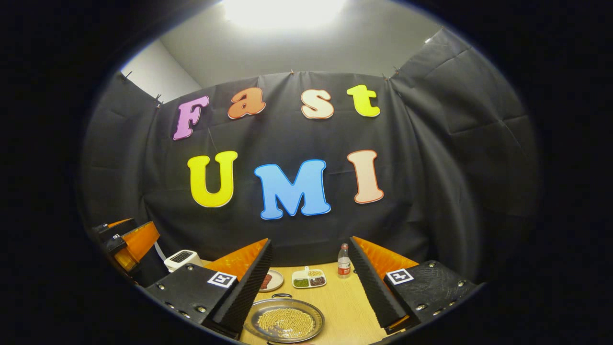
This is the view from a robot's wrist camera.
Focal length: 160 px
Which is the far one, the spot at pixel (326,220) or the bottle seen at (343,261)?

Looks like the spot at pixel (326,220).

In three-dimensional space, how far apart are the divided dish seen at (308,278) and the bottle seen at (343,261)? No need to be exact.

Close to 19 centimetres.

From where this photo was taken, how far away is the divided dish seen at (308,278)? No need to be exact.

About 58 centimetres.

What depth does the camera see the spot at pixel (361,112) at? No need to be exact.

Around 78 centimetres.

Distance of the spot at pixel (245,86) from the lens? No need to be exact.

Roughly 75 centimetres from the viewpoint.

